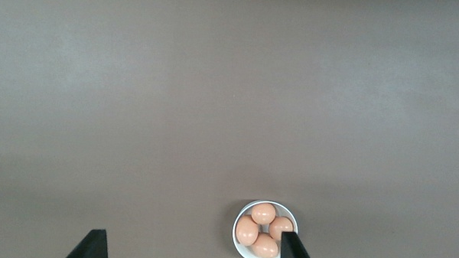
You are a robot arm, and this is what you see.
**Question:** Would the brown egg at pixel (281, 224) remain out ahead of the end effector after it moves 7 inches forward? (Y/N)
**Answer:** Y

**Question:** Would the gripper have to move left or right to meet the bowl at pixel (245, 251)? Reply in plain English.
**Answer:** To line up with the bowl at pixel (245, 251), the gripper must shift right.

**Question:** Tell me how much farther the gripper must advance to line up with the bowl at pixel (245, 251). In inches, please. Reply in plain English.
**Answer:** Measured along the approach axis, the fingertips are short of the bowl at pixel (245, 251) by 13.9 inches.

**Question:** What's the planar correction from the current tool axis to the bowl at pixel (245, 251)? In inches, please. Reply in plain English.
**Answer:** Aligning the claw with the bowl at pixel (245, 251) in the end effector's frame takes 2.7 inches to the right and 8.0 inches down.

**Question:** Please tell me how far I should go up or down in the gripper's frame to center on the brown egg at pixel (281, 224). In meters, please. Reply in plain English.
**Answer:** The up/down move of the end effector in its own frame that lines it up with the brown egg at pixel (281, 224) is 0.153 meters down.

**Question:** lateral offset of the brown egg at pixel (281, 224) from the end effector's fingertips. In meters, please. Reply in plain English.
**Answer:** The lateral offset of the brown egg at pixel (281, 224) from the gripper fingertips is 0.131 meters to the right.

